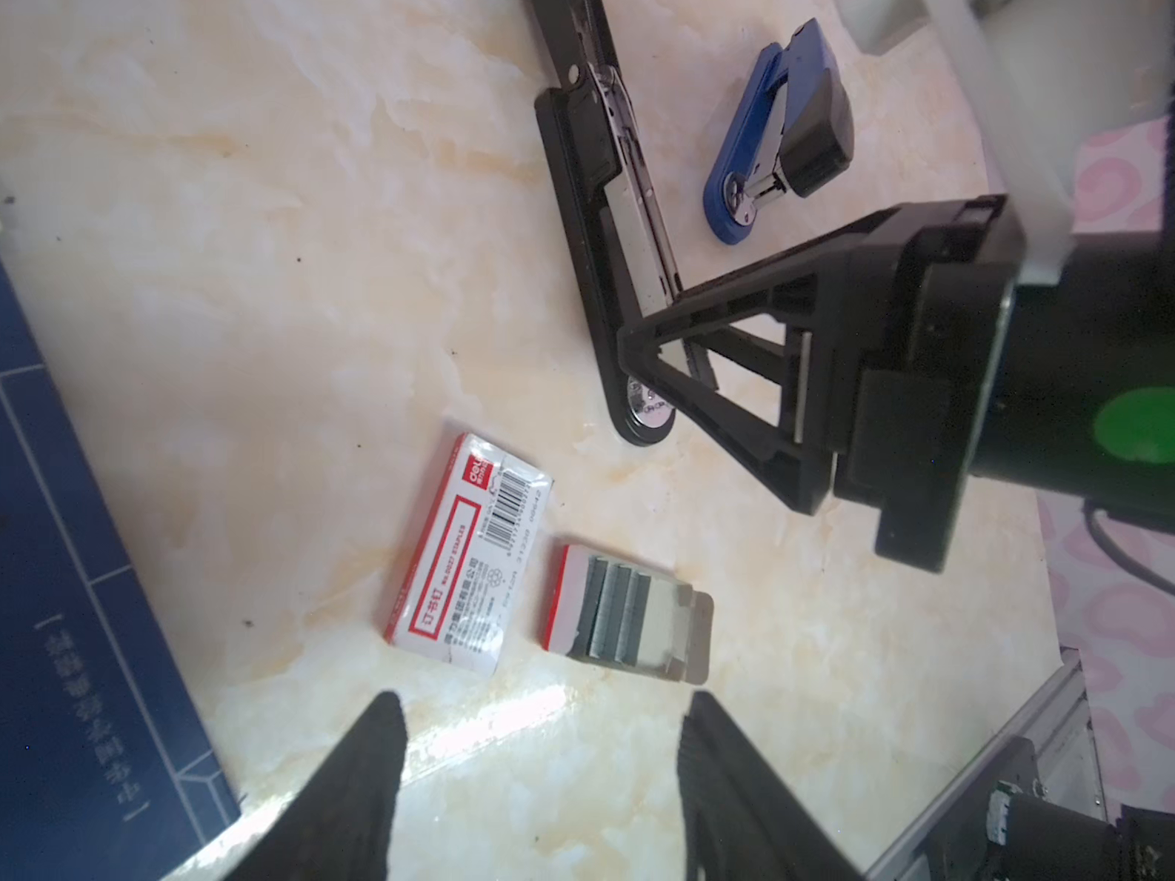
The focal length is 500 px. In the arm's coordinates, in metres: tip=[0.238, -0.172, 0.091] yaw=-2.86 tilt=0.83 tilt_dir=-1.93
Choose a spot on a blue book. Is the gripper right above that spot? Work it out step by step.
Blue book: pixel (33, 762)
Going straight down, the gripper lands at: (407, 645)
Offset right in the picture ≈ -0.082 m
Offset up in the picture ≈ -0.014 m
Picture right, in the arm's axes = (cos(yaw), sin(yaw)) = (cos(-2.86), sin(-2.86)) = (-0.961, -0.278)
Picture up, in the arm's axes = (-sin(yaw), cos(yaw)) = (0.278, -0.961)
Move = offset right × picture right + offset up × picture up = -0.082 × (-0.961, -0.278) + (-0.014) × (0.278, -0.961) = (0.075, 0.036) m
Goal = tip + move = (0.238, -0.172) + (0.075, 0.036) = (0.313, -0.136) m
Distance to move = √(0.075² + 0.036²) = 0.083 m
Lined up (within 0.02 m)? 0.083 ≥ 0.02, so no
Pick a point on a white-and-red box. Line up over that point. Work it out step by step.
White-and-red box: pixel (482, 527)
Going straight down, the gripper lands at: (407, 645)
Offset right in the picture ≈ 0.025 m
Offset up in the picture ≈ 0.033 m
Picture right, in the arm's axes = (cos(yaw), sin(yaw)) = (cos(-2.86), sin(-2.86)) = (-0.961, -0.278)
Picture up, in the arm's axes = (-sin(yaw), cos(yaw)) = (0.278, -0.961)
Move = offset right × picture right + offset up × picture up = 0.025 × (-0.961, -0.278) + 0.033 × (0.278, -0.961) = (-0.015, -0.039) m
Goal = tip + move = (0.238, -0.172) + (-0.015, -0.039) = (0.223, -0.211) m
Distance to move = √((-0.015)² + (-0.039)²) = 0.042 m
Already lined up (within 0.02 m)? 0.042 ≥ 0.02, so no
